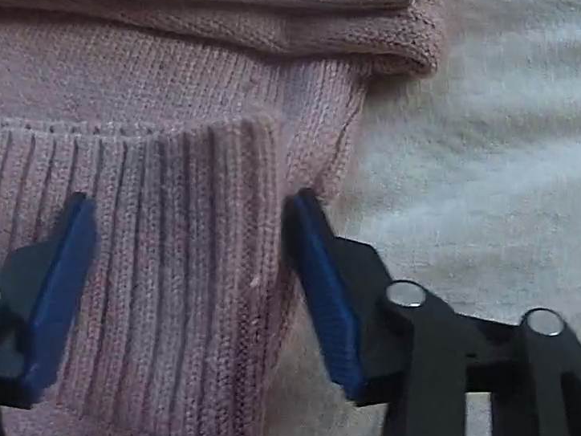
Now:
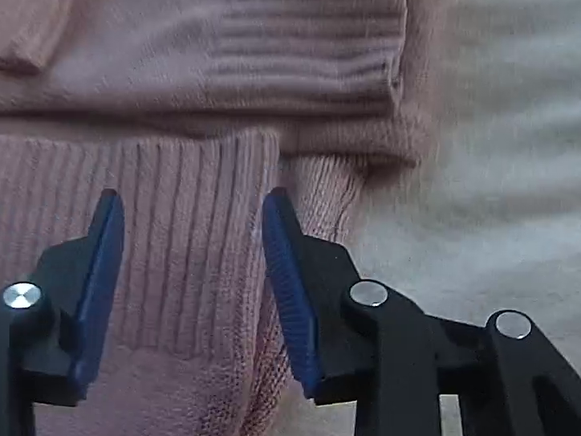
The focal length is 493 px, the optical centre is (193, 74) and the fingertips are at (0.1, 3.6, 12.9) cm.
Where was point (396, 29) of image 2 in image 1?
out of view
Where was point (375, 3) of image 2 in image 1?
out of view
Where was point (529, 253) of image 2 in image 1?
[558, 172]
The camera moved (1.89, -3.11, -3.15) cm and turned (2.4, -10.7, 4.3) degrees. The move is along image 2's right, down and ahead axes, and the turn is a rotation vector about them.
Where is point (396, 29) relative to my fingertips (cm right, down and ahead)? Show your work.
Match in image 1: out of view, so can't triangulate
Depth by eye ≈ 15.5 cm
Right of the camera ≈ 6.8 cm
Down from the camera ≈ -1.5 cm
From the fingertips = (right, down, depth) − fingertips = (6.8, -1.5, 15.5) − (0.1, 3.6, 12.9) = (6.7, -5.1, 2.6) cm
Is that point where the fingertips would close? no
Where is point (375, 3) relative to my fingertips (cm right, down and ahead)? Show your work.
Match in image 1: out of view, so can't triangulate
Depth by eye ≈ 15.9 cm
Right of the camera ≈ 6.2 cm
Down from the camera ≈ -2.4 cm
From the fingertips = (right, down, depth) − fingertips = (6.2, -2.4, 15.9) − (0.1, 3.6, 12.9) = (6.1, -6.0, 3.0) cm
Is that point where the fingertips would close? no
